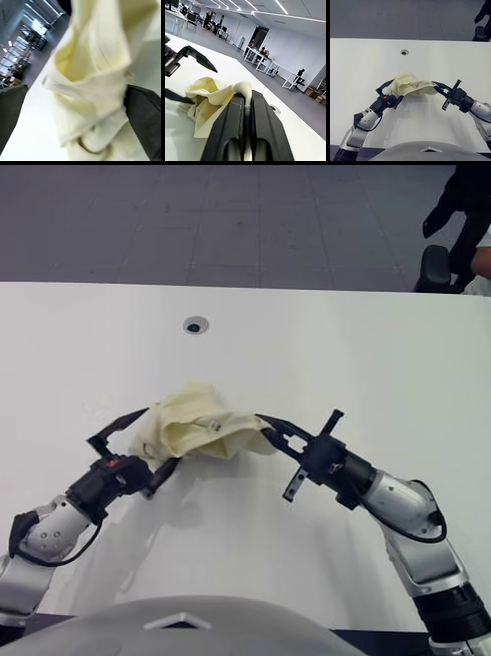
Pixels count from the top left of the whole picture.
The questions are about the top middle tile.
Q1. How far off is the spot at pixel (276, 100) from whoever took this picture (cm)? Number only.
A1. 55.8

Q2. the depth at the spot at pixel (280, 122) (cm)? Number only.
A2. 5.9

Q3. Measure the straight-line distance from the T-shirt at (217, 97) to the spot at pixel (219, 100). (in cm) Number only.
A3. 0.5

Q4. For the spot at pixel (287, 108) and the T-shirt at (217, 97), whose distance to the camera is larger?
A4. spot at pixel (287, 108)

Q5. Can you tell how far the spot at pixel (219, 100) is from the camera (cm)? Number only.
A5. 14.3

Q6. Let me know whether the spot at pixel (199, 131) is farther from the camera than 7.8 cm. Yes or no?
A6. yes

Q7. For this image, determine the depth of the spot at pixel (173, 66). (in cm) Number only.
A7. 21.7

